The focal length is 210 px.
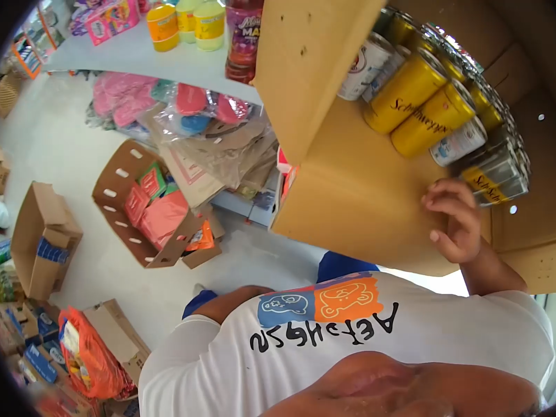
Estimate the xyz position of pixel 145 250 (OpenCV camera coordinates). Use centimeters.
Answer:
(-48.8, 15.0, 66.0)

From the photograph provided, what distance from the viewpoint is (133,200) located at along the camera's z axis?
73.8 centimetres

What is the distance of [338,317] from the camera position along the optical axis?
0.692 feet

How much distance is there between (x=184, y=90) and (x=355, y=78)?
418mm

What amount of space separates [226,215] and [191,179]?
0.451 m

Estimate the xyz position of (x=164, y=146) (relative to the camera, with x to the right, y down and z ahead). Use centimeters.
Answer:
(-33.0, -17.7, 53.5)

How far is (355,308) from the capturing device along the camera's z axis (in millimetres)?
214

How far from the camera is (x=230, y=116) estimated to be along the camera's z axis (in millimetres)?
477

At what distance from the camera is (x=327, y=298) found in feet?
0.803

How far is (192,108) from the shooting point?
43.3 centimetres

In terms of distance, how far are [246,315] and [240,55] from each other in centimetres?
32.6

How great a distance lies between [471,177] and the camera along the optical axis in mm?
228

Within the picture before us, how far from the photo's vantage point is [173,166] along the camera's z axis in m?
0.547

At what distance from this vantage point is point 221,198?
3.013 feet

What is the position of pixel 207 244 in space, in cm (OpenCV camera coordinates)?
(-27.7, 13.8, 79.4)

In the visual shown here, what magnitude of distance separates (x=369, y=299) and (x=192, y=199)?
0.488m

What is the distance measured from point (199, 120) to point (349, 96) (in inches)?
14.09
